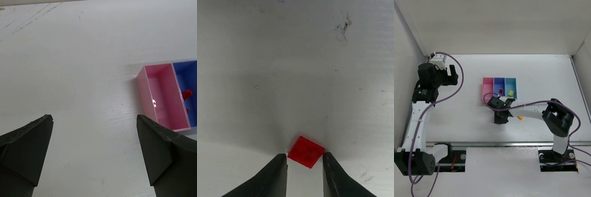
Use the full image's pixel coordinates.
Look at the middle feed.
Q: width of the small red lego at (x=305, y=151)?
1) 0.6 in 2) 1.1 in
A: 1
